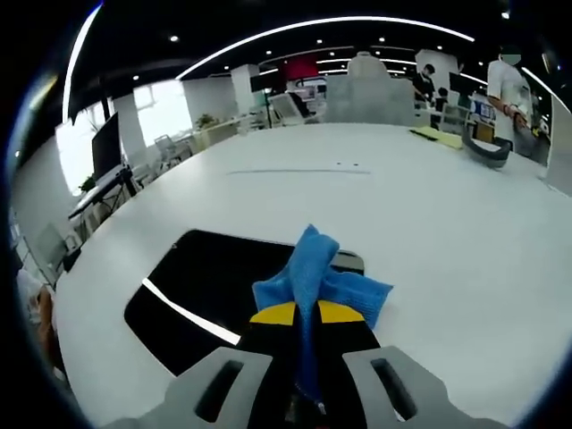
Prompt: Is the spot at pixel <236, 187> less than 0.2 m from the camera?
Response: No.

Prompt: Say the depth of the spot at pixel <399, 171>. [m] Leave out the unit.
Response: 0.302

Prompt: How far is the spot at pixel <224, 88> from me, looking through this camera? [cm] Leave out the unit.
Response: 484.3

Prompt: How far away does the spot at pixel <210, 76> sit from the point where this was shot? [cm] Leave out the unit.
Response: 425.0

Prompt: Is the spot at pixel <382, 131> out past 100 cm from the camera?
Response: No.

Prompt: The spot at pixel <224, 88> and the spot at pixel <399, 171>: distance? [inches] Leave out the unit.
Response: 268.4

